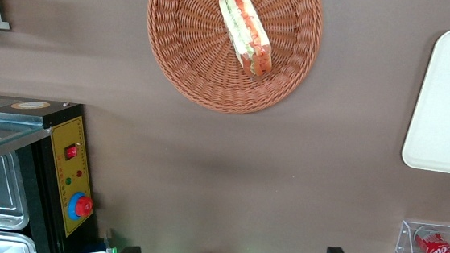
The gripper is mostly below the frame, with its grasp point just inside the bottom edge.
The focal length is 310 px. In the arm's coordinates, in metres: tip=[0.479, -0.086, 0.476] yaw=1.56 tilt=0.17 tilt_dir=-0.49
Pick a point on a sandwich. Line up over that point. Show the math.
Sandwich: at (245, 29)
Spot straight below the gripper: (269, 107)
Error right in the image: about -0.033 m
Error up in the image: about 0.130 m
Image right, in the arm's axes = (cos(yaw), sin(yaw)) = (cos(1.56), sin(1.56)) = (0.011, 1.000)
Image up, in the arm's axes = (-sin(yaw), cos(yaw)) = (-1.000, 0.011)
Move = error right * image right + error up * image up = -0.033 * (0.011, 1.000) + 0.130 * (-1.000, 0.011) = (-0.130, -0.032) m
Goal = tip + move = (0.479, -0.086) + (-0.130, -0.032) = (0.349, -0.118) m
Length of the move = sqrt((-0.130)^2 + (-0.032)^2) = 0.134 m
Lined up to begin with (within 0.02 m)? 0.134 >= 0.02, so no
